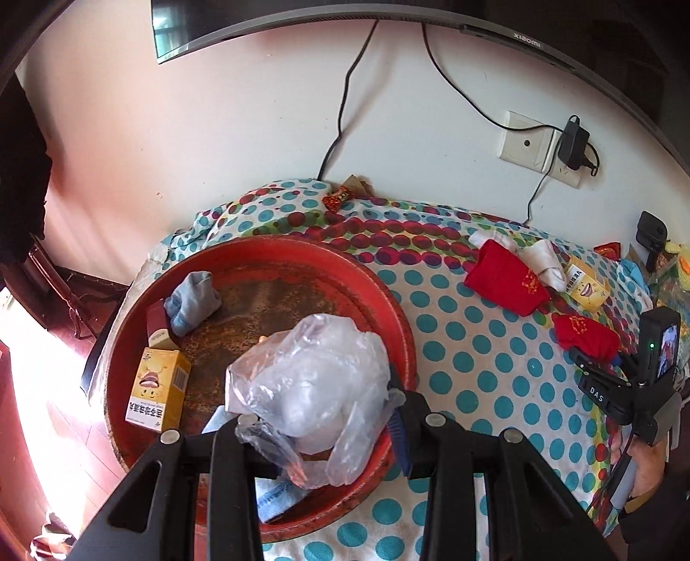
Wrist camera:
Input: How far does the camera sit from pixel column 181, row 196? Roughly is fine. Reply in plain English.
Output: Pixel column 181, row 196 has a depth from the camera of 0.52 m.
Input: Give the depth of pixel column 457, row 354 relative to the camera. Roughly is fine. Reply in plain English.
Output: The distance between the lens and pixel column 457, row 354 is 0.25 m.
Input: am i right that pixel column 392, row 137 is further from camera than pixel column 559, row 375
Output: Yes
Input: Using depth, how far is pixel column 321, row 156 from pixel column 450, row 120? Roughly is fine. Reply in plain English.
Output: From pixel column 321, row 156 to pixel column 450, row 120 it is 0.22 m.
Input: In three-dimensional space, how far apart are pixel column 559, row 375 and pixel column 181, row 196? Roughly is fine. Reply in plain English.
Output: Measured in 3D, the distance from pixel column 559, row 375 to pixel column 181, row 196 is 0.78 m.
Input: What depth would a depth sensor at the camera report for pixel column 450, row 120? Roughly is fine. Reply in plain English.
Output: Pixel column 450, row 120 is at a depth of 0.30 m.
